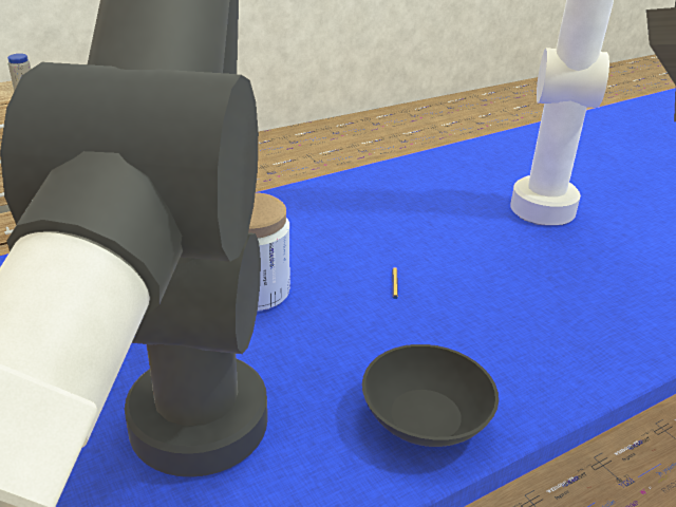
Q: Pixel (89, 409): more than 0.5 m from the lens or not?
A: no
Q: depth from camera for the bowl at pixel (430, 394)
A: 0.653 m.
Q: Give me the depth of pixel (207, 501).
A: That's 0.551 m.
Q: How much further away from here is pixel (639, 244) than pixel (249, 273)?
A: Roughly 0.364 m.
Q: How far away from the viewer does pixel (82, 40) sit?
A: Roughly 2.712 m.
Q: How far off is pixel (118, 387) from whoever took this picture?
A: 0.651 m from the camera.
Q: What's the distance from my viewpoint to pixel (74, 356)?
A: 0.262 m from the camera.
